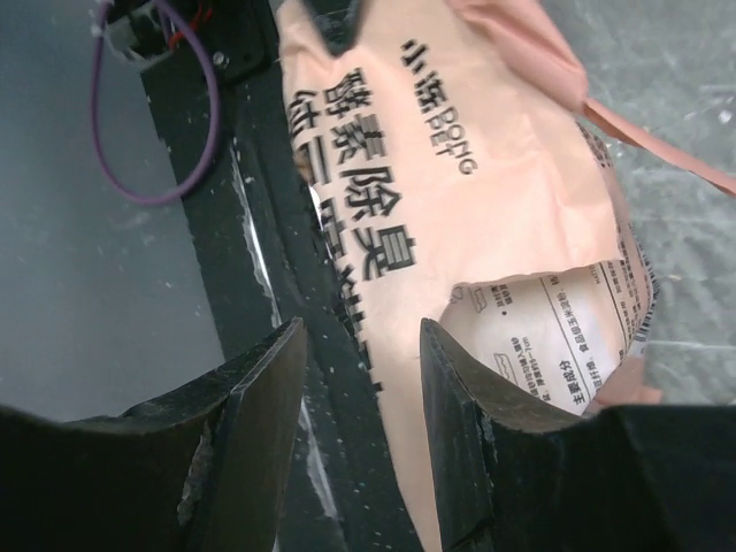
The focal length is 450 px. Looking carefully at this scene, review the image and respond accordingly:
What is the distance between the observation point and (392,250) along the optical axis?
18.3 centimetres

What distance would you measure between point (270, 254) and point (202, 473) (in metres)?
0.289

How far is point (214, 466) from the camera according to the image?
0.071 metres

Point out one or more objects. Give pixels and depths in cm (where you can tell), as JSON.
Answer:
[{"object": "purple cable", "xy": [214, 112]}, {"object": "pouch", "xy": [449, 207], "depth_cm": 18.4}]

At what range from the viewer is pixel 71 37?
41.1cm

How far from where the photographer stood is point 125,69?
39.1 cm

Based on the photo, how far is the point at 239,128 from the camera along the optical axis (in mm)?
360

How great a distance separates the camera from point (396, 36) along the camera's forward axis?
20.0 centimetres

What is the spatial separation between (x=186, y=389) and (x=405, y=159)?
136 millimetres

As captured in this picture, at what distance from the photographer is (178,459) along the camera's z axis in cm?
5.8

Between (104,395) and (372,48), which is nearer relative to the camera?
(372,48)

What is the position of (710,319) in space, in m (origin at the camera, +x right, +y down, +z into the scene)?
(0.201, 0.027, 0.269)

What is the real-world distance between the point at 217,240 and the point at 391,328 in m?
0.227

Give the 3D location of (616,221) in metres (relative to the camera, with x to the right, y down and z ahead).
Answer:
(0.090, -0.019, 0.168)

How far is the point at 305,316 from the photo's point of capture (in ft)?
1.106

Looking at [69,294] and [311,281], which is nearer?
[311,281]

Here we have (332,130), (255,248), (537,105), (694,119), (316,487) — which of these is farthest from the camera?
(255,248)

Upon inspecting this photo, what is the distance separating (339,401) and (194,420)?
0.880 feet
